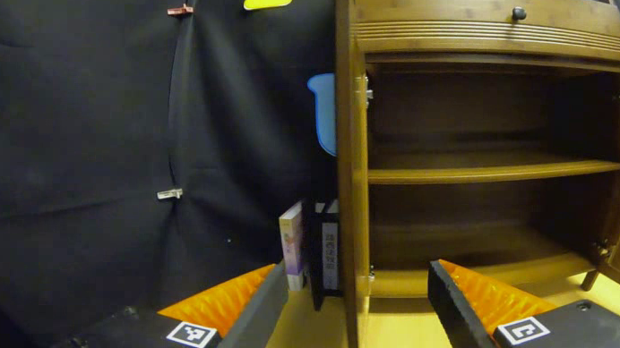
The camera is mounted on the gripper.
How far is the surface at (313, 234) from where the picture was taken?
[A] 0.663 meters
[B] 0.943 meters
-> A
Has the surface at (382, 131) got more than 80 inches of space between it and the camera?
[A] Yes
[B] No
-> B
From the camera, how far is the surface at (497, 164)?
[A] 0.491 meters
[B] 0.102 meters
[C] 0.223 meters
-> A
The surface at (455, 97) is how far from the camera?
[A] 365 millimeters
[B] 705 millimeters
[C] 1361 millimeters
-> B
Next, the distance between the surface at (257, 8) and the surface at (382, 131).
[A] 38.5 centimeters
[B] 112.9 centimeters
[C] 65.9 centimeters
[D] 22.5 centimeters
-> C
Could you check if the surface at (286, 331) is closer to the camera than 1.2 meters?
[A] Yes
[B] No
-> A
